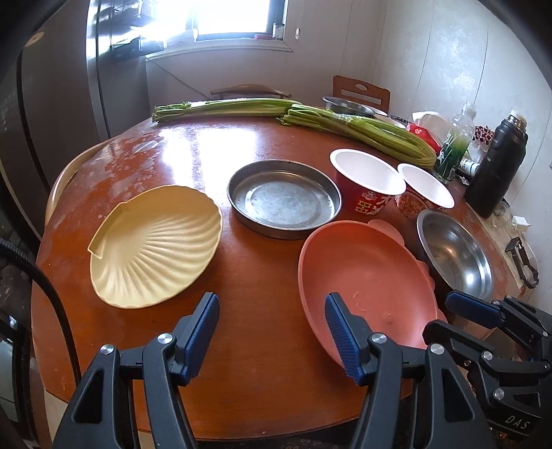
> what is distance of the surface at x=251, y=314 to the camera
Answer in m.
Roughly 0.167 m from the viewpoint.
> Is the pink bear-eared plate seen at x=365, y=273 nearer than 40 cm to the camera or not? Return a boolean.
true
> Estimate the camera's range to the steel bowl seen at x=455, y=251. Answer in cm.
That's 22.2 cm.
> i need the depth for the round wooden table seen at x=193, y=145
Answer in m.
About 0.358 m from the camera.
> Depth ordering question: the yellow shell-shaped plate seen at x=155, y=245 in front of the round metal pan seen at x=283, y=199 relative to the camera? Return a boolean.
true
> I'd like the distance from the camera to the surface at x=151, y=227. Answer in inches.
8.3 in, roughly.
